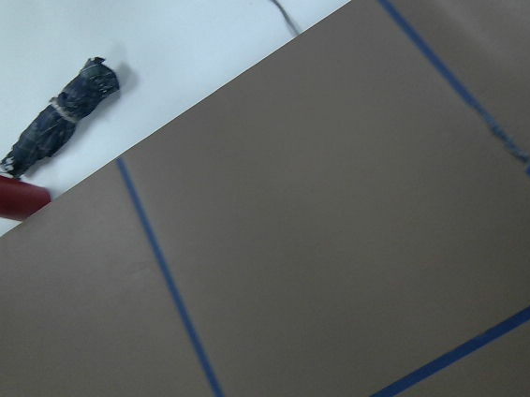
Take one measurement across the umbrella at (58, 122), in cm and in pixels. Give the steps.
Real span ≈ 5.3 cm
Opposite edges: (44, 108), (71, 134)
Span in pixels = √((71 - 44)² + (134 - 108)²) = 37 px
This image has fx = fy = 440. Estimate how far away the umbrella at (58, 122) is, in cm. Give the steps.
Depth = focal length × real span / span in pixels = 440 × 5.3 / 37 = 63.0 cm
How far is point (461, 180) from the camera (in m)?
0.42
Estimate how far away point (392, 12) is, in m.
0.49
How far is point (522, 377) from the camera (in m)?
0.36
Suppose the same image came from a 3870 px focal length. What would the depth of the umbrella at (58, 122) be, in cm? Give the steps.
Depth = focal length × real span / span in pixels = 3870 × 5.3 / 37 = 554.4 cm
